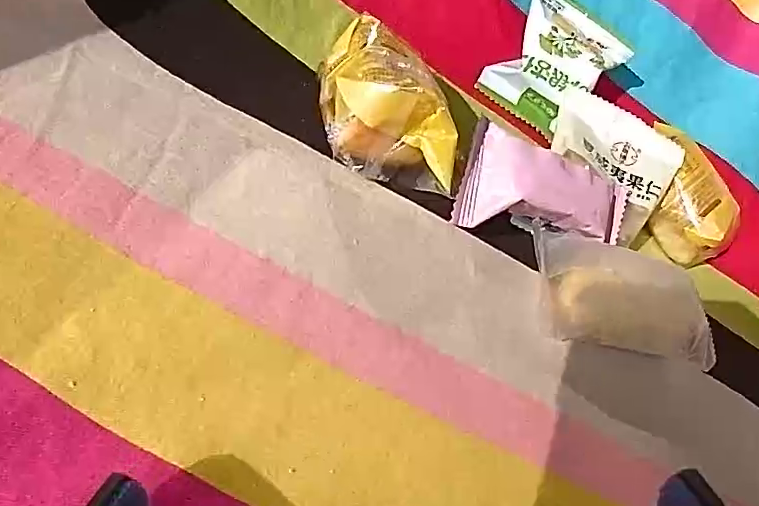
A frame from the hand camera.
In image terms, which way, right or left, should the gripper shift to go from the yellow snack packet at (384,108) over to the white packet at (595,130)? Right
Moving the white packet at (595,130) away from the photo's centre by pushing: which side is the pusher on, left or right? Left
